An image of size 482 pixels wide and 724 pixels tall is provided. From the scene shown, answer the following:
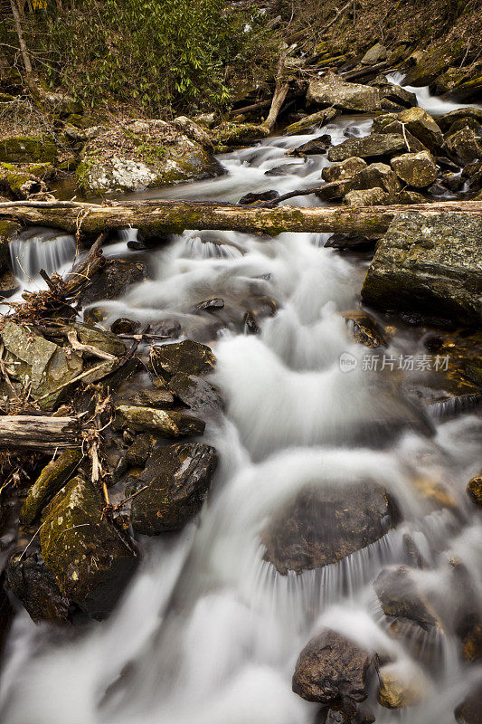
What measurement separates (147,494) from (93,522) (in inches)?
16.8

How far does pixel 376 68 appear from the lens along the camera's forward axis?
1609 centimetres

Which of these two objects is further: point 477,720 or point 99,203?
point 99,203

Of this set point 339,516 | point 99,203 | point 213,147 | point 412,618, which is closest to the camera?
point 412,618

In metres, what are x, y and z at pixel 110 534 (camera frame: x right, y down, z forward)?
(-0.97, 1.28, 2.77)

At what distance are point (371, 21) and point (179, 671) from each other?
25.8 m

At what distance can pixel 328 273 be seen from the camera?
579cm

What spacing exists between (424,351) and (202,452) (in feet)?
9.26

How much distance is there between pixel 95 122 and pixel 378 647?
48.2 feet

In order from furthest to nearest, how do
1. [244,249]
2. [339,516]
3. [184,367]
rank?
[244,249]
[184,367]
[339,516]

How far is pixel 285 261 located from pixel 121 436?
395 centimetres

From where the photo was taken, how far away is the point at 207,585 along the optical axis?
9.66ft

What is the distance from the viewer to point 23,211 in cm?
675

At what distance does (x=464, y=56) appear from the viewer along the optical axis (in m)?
12.5

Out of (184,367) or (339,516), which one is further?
(184,367)

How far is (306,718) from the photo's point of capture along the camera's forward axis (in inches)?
88.7

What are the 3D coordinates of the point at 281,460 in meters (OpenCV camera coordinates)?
(0.41, 0.99, 3.75)

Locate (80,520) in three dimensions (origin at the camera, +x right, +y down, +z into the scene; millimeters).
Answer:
(-1155, 1145, 2680)

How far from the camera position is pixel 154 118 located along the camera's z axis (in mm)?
12875

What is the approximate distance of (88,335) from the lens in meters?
4.29

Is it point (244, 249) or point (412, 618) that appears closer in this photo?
point (412, 618)

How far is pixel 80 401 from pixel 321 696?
3055 mm

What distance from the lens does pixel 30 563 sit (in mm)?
2660
